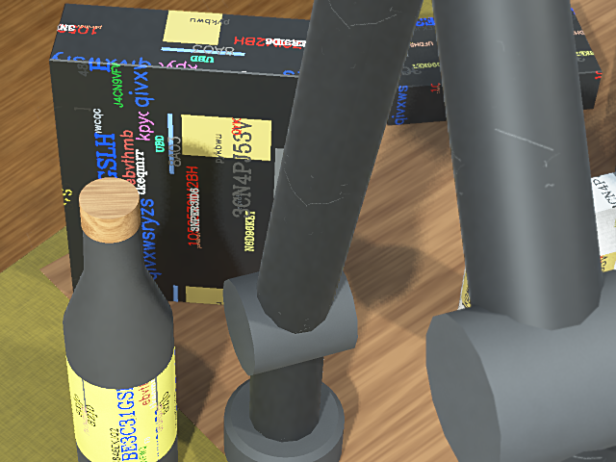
Is it point 35,6 or the box at 177,132 that's closer to the camera?
the box at 177,132
Is it point 268,192 or the bottle at 119,338 that's farther from the camera?
point 268,192
Farther one, point 247,440 or point 577,170?
point 247,440
does the camera sit more than 200 centimetres from point 581,55
nope
Is the camera closer to point 359,86 than to point 116,265?
yep
